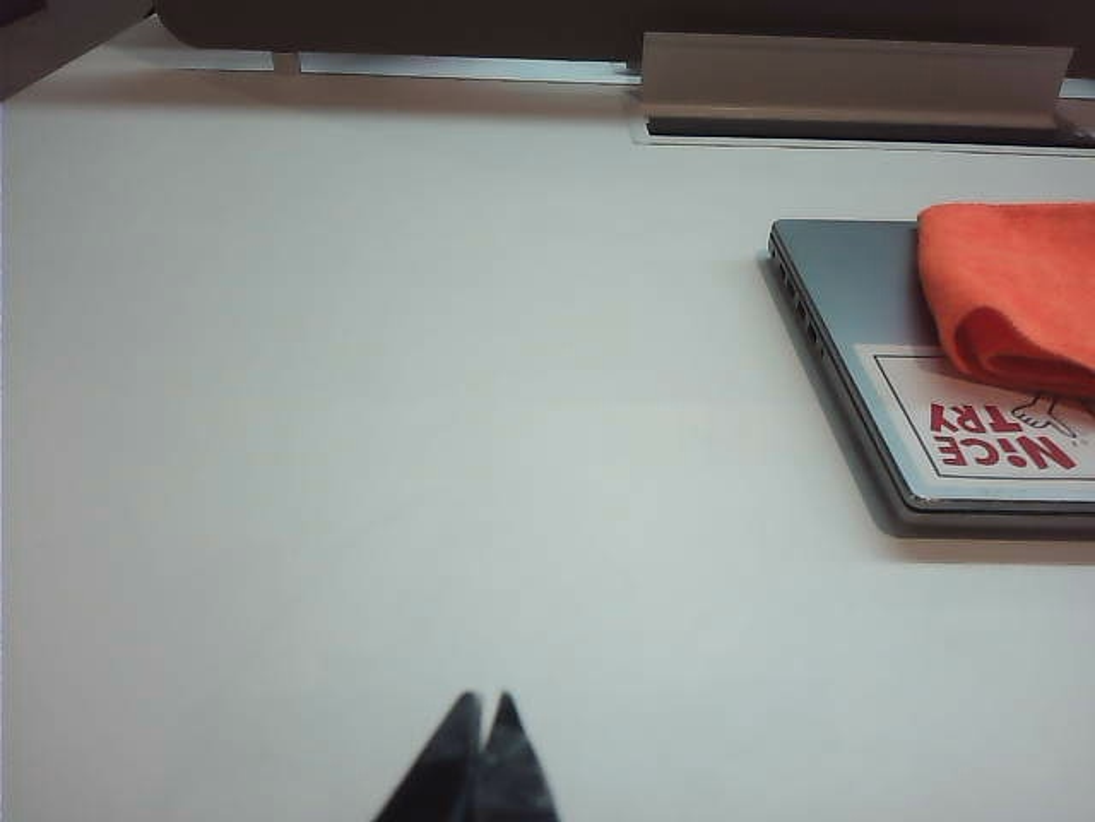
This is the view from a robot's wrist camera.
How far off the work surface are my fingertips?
~11.8 cm

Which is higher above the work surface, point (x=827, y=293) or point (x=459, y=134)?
point (x=827, y=293)

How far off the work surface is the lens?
~20.6 cm

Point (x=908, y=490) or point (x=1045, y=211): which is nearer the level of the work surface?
point (x=908, y=490)

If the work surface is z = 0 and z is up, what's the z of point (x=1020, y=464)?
~2.1 cm

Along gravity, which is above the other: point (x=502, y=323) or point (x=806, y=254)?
point (x=806, y=254)

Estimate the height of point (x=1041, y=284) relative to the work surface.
~4.0 cm

